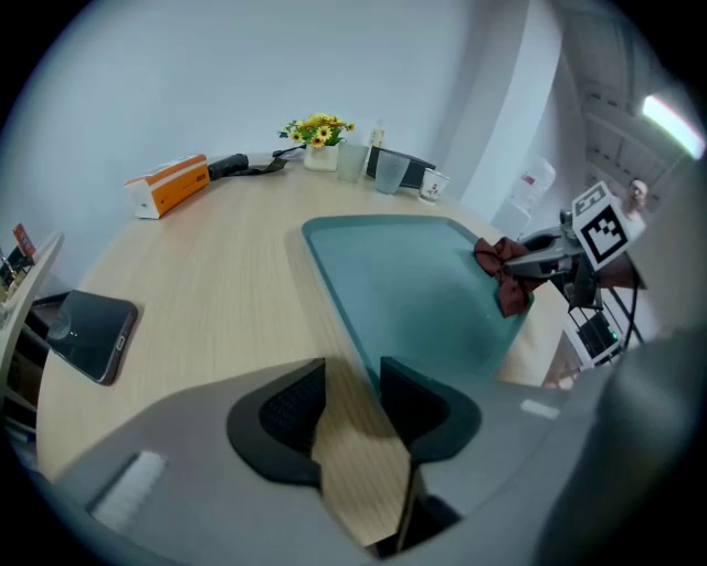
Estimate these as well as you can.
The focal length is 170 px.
1. For this image, determine the depth of the tray at (409, 293).
approximately 0.168m
2. depth from camera for the pale wooden table at (222, 297)
approximately 0.122m
3. Can you tell me whether point (285, 253) or point (390, 348) is closer to the camera?
point (390, 348)
